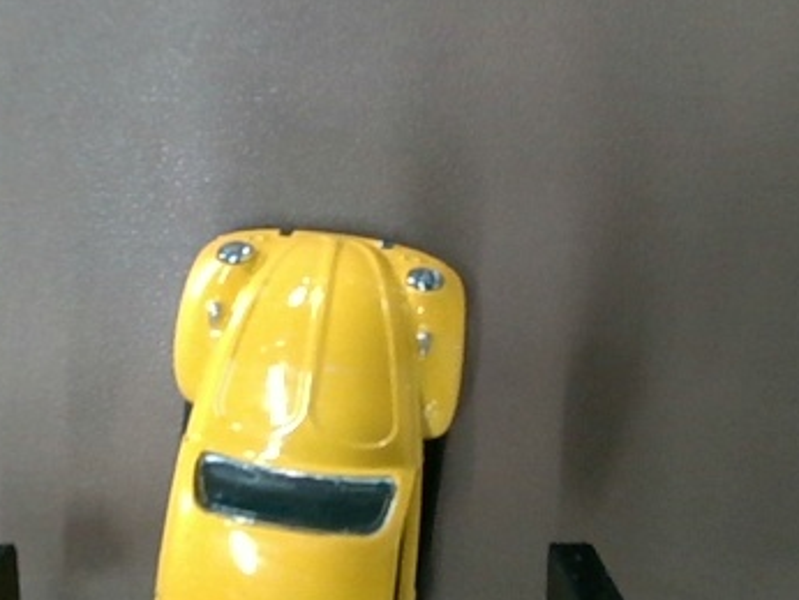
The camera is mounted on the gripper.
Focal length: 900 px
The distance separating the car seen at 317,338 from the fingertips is 56 mm.
